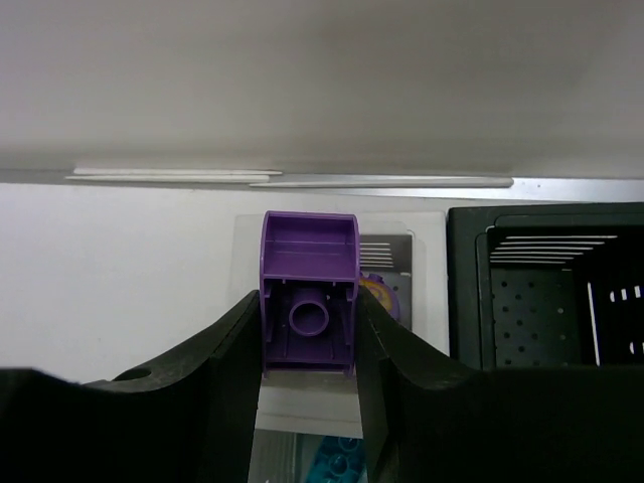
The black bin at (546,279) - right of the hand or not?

yes

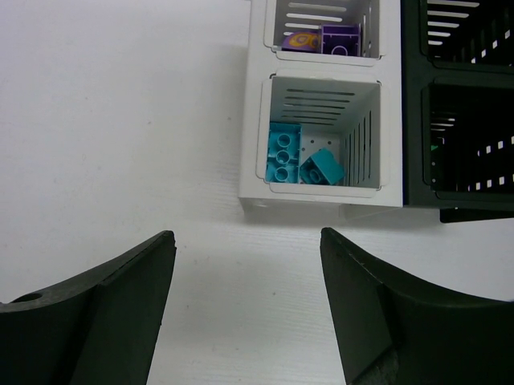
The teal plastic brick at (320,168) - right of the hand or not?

yes

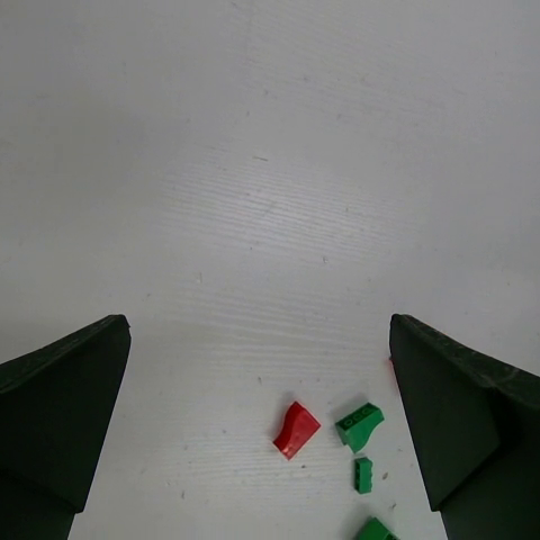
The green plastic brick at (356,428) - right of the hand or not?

yes

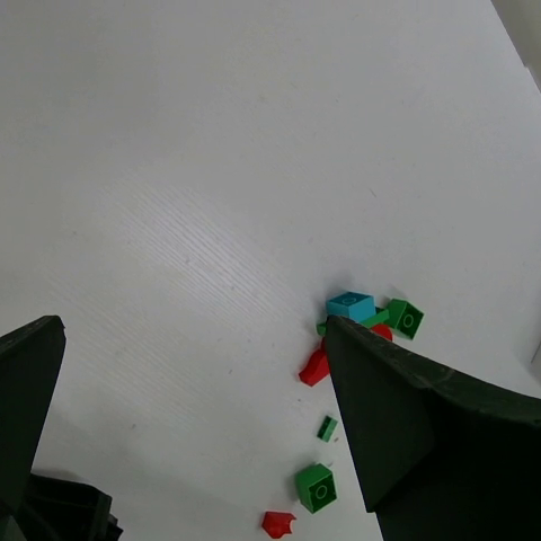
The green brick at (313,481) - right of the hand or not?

yes

